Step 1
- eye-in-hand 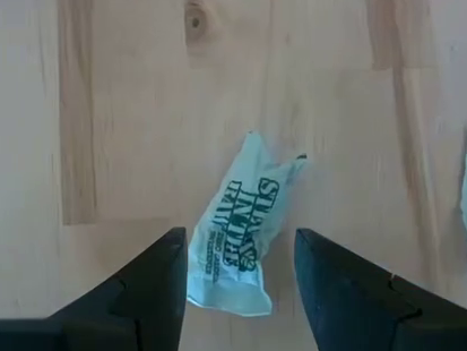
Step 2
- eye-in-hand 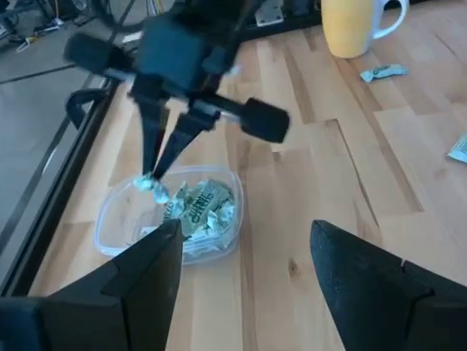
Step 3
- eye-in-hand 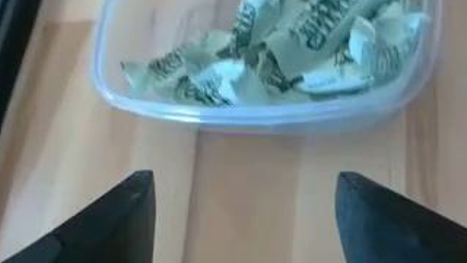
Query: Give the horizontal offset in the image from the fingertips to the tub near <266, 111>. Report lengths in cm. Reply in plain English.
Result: Close to 1.3 cm to the right.
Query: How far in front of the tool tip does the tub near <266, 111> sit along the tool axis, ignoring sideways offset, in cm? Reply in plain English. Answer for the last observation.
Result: The tub near <266, 111> is 7.1 cm ahead.
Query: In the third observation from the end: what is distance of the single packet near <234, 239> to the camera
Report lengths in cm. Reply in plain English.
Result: The camera is 11.1 cm from the single packet near <234, 239>.
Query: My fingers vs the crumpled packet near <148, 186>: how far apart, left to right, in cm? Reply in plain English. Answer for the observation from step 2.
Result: About 7.2 cm to the left, I think.
